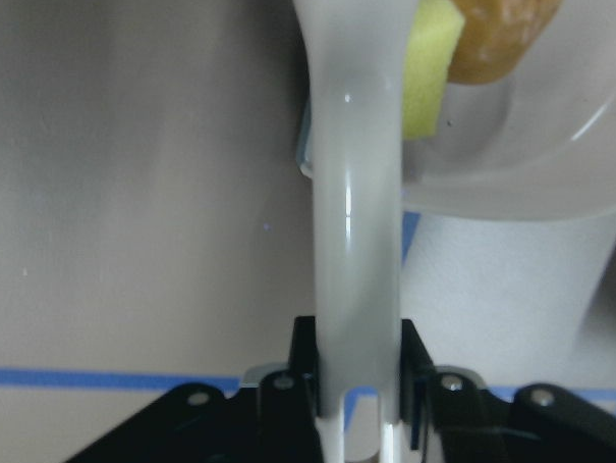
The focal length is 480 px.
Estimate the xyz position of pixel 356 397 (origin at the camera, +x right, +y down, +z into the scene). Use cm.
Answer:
(1.5, 5.1, 14.7)

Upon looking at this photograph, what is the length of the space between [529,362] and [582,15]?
8.18 inches

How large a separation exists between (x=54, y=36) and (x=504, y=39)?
0.532 ft

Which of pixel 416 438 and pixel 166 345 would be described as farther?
pixel 166 345

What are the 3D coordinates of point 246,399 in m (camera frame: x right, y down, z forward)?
(-0.014, 0.037, 0.107)

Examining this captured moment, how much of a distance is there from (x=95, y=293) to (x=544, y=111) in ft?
0.781

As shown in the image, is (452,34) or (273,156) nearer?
(452,34)

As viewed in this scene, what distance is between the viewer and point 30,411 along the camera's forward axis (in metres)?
0.220

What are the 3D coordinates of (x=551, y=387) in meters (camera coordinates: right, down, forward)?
(0.054, 0.035, 0.105)

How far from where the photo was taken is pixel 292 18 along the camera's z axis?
20.1cm

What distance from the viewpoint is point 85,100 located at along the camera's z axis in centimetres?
18.9

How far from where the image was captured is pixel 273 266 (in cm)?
23.4

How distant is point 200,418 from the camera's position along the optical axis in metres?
0.096

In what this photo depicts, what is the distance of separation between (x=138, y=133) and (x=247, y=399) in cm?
13.2

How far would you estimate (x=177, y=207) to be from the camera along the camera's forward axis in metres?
0.212

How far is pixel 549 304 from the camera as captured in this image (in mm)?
297

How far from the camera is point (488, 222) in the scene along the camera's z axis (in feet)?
0.864

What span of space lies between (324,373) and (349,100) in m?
0.073

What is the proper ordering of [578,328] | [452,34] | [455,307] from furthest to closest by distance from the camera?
[578,328]
[455,307]
[452,34]

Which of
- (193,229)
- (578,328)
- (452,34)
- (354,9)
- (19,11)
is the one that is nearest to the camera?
(354,9)

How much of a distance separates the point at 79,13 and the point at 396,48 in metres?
0.127

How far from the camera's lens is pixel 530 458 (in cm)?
9.9

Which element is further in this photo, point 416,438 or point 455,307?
point 455,307
